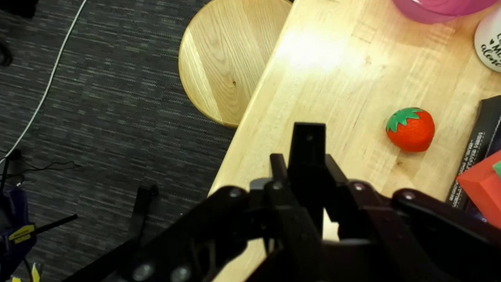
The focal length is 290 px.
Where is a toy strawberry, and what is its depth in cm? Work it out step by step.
Pixel: (413, 131)
Edge pixels: (410, 107), (410, 152)
Apparent size = 152 − 107 = 45 px
Actual size ≈ 4.8 cm
Depth = focal length × actual size ÷ apparent size = 290 × 4.8 ÷ 45 = 30.9 cm
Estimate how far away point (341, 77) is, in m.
0.344
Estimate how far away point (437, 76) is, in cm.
33.2
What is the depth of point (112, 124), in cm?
147.6
